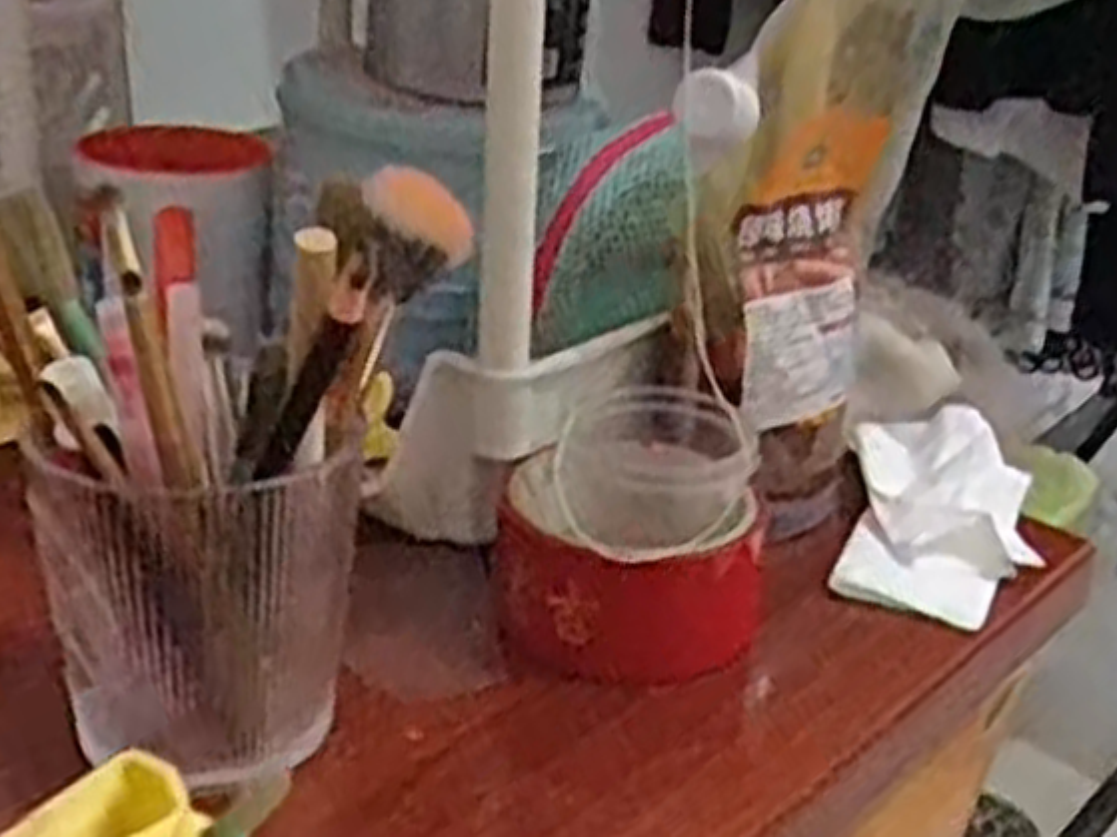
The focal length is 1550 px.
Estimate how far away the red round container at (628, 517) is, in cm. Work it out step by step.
Opposite edges: (628, 388), (628, 684)
Actual size ≈ 10.0 cm
Size in pixels = 684 - 388 = 296 px
Depth = focal length * actual size / size in pixels = 1550 * 10.0 / 296 = 52.4 cm
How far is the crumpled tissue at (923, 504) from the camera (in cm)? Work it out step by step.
Opposite edges: (955, 403), (957, 629)
Actual size ≈ 8.9 cm
Size in pixels = sqrt((957 - 955)^2 + (629 - 403)^2) = 226 px
Depth = focal length * actual size / size in pixels = 1550 * 8.9 / 226 = 61.0 cm
